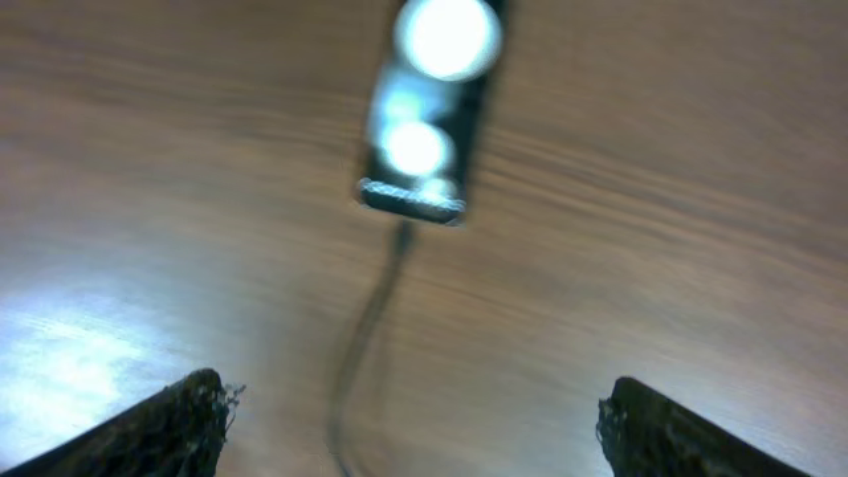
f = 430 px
The TCP must translate sideways to align with the phone at pixel (445,32), by 1.5 centimetres right.
The phone at pixel (445,32) lies ahead of the gripper tips, along the gripper axis, by 23.9 centimetres.
